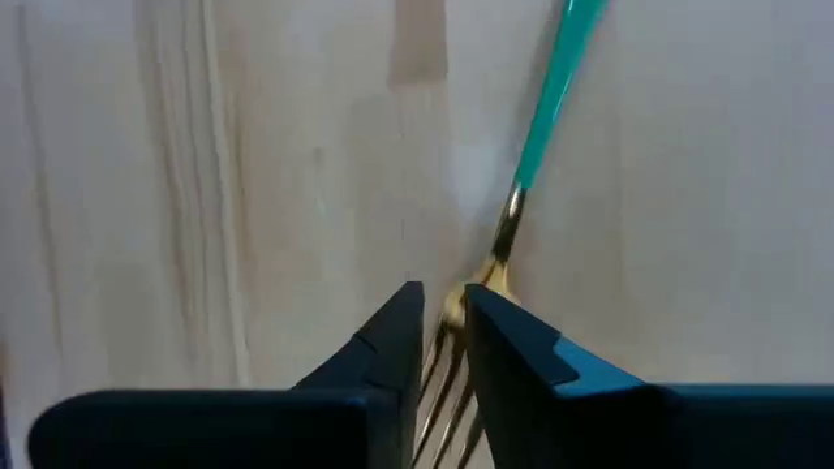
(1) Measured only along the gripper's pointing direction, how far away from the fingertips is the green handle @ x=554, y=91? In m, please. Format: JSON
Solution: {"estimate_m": 0.027}
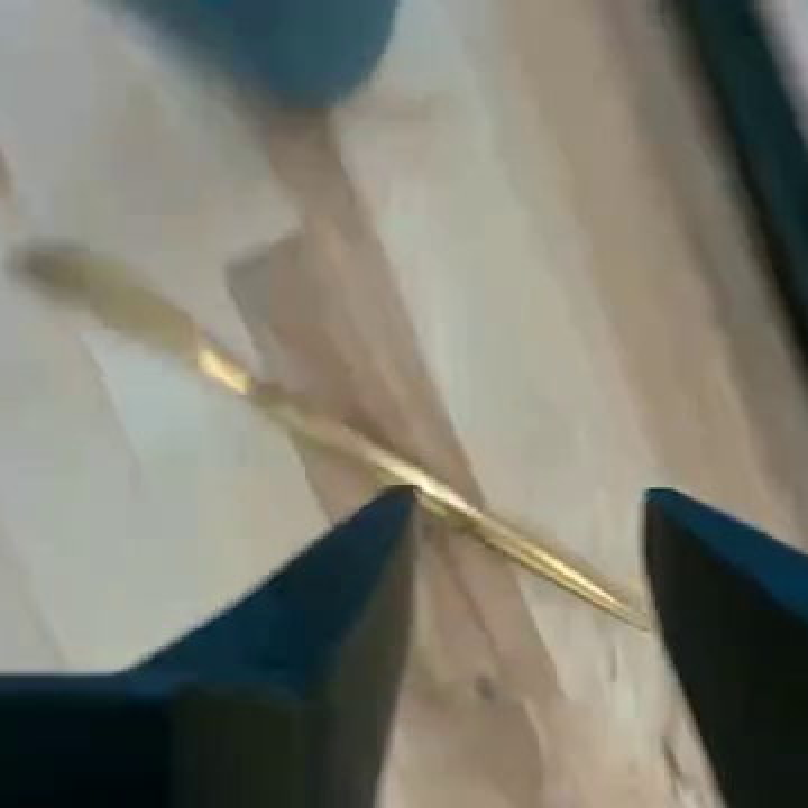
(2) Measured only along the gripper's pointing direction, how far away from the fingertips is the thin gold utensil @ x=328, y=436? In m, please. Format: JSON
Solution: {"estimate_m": 0.109}
